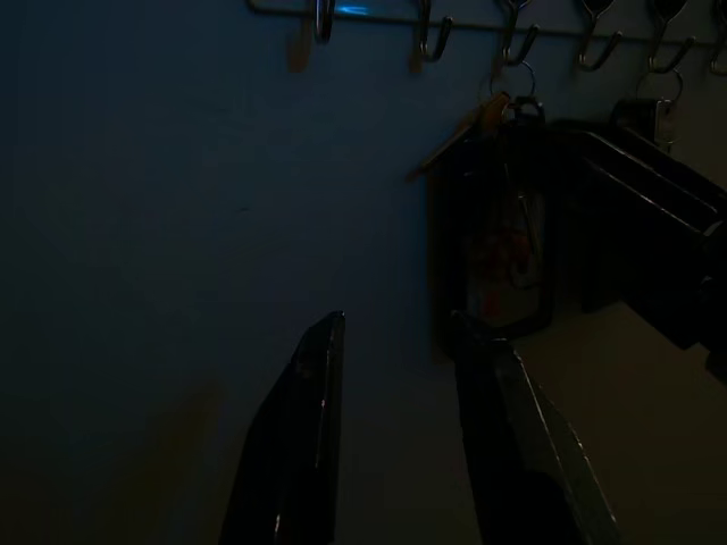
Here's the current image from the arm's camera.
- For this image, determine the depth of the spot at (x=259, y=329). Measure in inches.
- 7.2 in
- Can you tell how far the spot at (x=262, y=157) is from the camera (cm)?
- 16.4 cm
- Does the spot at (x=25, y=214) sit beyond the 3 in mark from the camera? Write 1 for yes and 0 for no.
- 1
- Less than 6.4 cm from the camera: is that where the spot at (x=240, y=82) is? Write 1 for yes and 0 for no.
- 0
